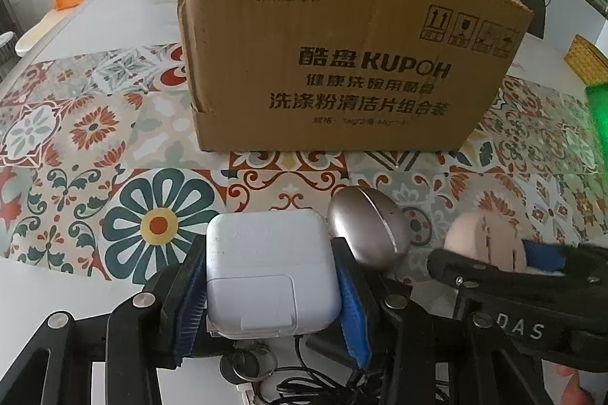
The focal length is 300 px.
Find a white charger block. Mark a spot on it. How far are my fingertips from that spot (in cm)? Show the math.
Where the fingertips would meet: at (269, 246), depth ~ 13.1 cm
White charger block: at (271, 269), depth ~ 9.0 cm
Ahead = object depth - fingertip depth = 9.0 - 13.1 = -4.1 cm
Right of the fingertips ~ 0.1 cm
Down from the fingertips ~ -0.3 cm
Total distance = sqrt(ahead**2 + right**2 + down**2) = sqrt((-4.1)**2 + 0.1**2 + (-0.3)**2) = 4.1 cm
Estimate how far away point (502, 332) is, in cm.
5.1
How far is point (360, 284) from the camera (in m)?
0.081
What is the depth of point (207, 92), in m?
0.177
